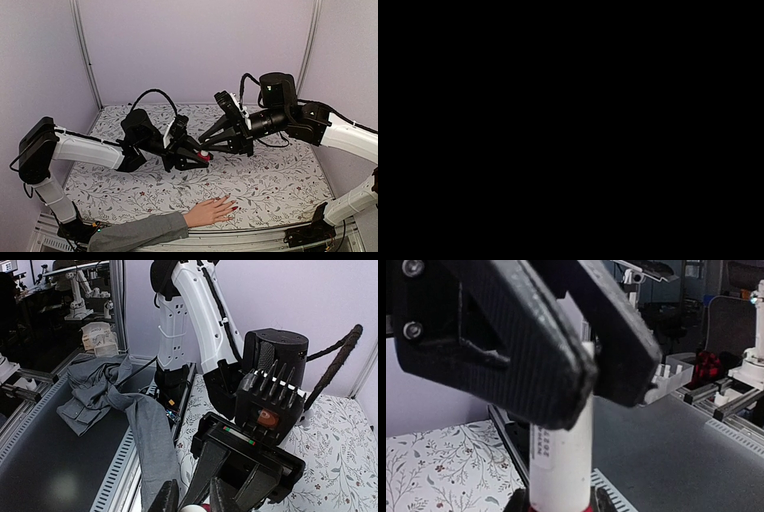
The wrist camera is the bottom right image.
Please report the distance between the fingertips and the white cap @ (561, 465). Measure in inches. 1.7
